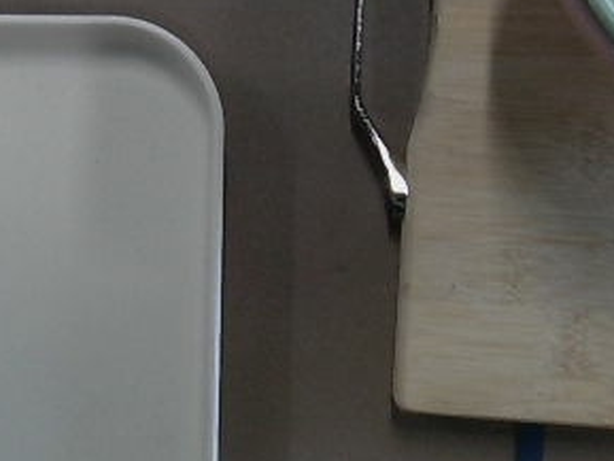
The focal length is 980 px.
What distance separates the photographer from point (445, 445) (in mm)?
301

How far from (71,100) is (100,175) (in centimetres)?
2.5

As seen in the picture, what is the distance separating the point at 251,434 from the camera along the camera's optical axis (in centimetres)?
30.4

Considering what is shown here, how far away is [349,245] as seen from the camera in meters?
0.302

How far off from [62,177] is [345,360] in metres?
0.104

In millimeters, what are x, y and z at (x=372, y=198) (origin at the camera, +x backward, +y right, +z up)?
(-302, 20, 10)

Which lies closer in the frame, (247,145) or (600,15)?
(600,15)

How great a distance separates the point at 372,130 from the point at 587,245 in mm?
71

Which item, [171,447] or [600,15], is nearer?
[600,15]

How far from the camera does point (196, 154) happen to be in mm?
302

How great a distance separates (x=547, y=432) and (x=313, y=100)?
0.123m

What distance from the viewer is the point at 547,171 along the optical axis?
0.289 meters

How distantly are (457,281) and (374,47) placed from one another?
7.6 cm

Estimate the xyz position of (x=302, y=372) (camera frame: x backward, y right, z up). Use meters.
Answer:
(-0.303, -0.001, -0.044)

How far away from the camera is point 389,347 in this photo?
0.992 ft

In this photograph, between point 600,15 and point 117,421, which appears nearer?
point 600,15

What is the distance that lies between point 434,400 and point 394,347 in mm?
21

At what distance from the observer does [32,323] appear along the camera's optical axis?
304 mm

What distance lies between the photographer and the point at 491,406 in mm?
291

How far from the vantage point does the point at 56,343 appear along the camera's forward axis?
30.4 cm

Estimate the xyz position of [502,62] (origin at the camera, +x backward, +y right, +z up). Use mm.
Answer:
(-288, 57, 49)
